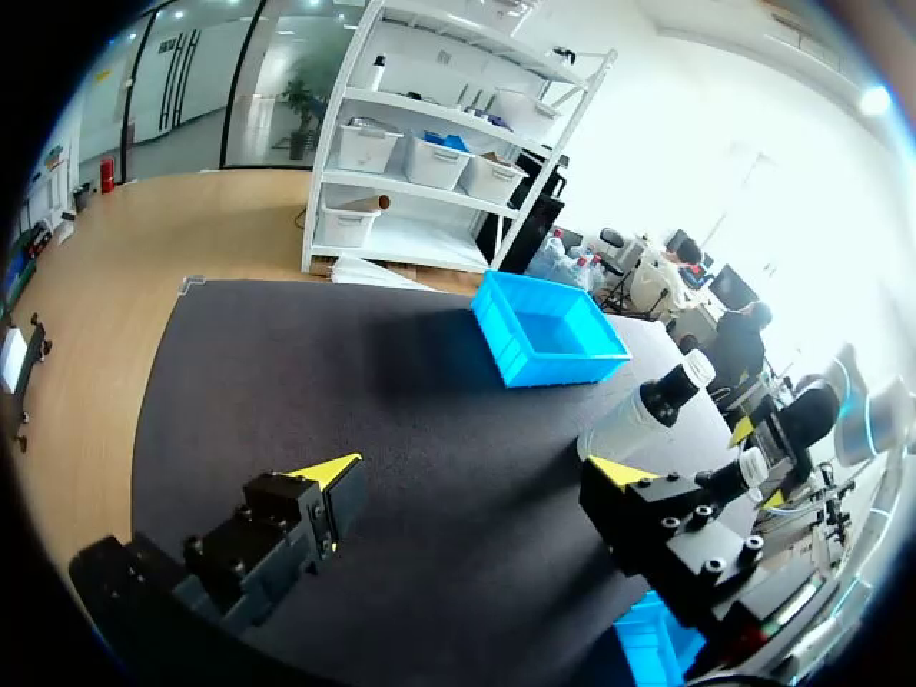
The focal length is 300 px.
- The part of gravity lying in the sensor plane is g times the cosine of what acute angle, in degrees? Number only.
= 42
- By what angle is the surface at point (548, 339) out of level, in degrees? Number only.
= 0
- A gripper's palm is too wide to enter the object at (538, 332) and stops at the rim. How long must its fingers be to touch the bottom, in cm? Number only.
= 6.7
